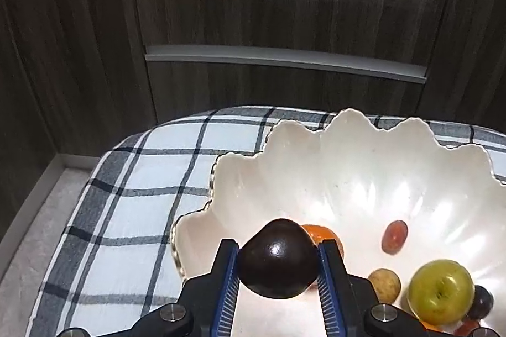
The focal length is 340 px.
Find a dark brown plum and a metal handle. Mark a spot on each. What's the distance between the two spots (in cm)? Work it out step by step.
Dark brown plum: pixel (278, 266), depth ≈ 10.5 cm
Metal handle: pixel (284, 60), depth ≈ 64.2 cm
Gap across the image ≈ 23.6 cm
Depth gap = 64.2 - 10.5 = 53.7 cm
Straight-line distance = √(gap across the image² + depth gap²) = √(23.6² + 53.7²) = 58.7 cm
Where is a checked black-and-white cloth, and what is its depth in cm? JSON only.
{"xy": [127, 206], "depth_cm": 28.3}
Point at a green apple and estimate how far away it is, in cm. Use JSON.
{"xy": [442, 291], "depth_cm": 19.0}
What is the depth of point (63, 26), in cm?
60.6
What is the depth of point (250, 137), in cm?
36.0
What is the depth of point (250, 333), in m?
0.201
